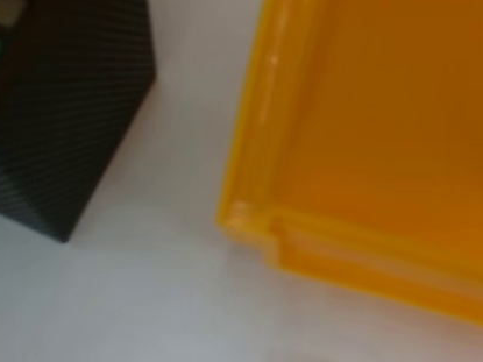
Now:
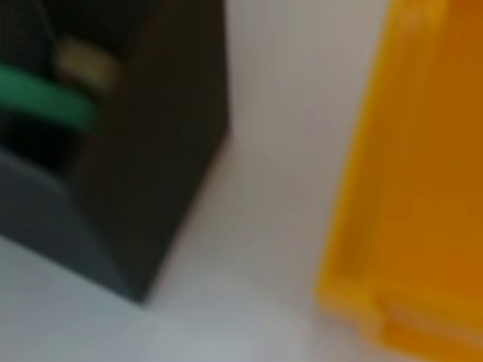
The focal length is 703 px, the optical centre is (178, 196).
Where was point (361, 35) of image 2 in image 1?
out of view
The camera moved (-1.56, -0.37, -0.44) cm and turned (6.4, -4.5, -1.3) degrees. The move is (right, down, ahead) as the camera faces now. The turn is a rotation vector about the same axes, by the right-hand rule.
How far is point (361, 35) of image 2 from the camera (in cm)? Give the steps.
Match in image 1: out of view, so can't triangulate
Depth ≈ 28.0 cm
